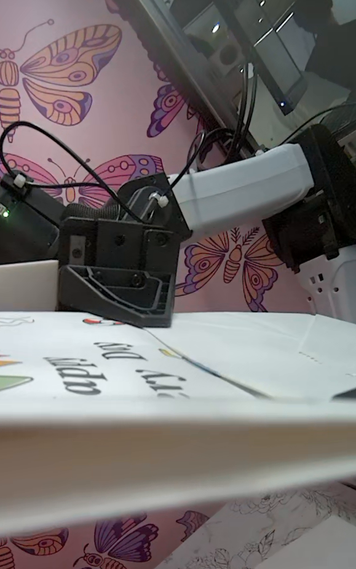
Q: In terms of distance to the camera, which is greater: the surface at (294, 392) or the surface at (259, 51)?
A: the surface at (259, 51)
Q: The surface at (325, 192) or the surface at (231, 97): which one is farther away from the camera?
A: the surface at (231, 97)
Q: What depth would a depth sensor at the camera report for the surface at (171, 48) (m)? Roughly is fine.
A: Approximately 0.77 m.
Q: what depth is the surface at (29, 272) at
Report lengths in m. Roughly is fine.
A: Its depth is about 0.25 m.
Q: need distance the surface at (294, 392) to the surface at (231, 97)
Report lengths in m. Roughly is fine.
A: Somewhere around 0.75 m.
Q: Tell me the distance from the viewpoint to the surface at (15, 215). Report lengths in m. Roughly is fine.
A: About 0.31 m.
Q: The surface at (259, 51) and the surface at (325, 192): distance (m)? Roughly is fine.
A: approx 0.24 m
